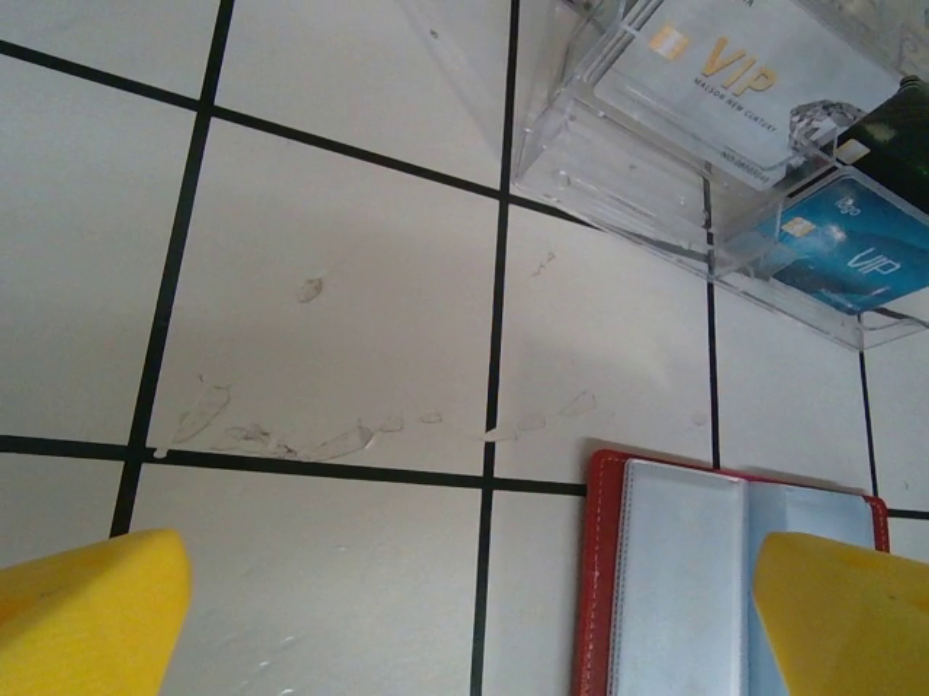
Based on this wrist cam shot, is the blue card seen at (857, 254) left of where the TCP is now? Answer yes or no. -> no
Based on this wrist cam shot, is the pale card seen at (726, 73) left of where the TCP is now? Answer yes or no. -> no
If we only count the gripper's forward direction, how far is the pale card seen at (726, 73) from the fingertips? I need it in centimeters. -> The pale card seen at (726, 73) is 13.9 centimeters ahead.
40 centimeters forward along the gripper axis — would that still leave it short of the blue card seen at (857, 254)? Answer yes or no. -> no
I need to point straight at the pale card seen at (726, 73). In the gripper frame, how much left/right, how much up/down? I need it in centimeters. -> In the gripper's frame, pointing the fingers straight at the pale card seen at (726, 73) calls for a shift of 8.4 centimeters right and 7.1 centimeters up.
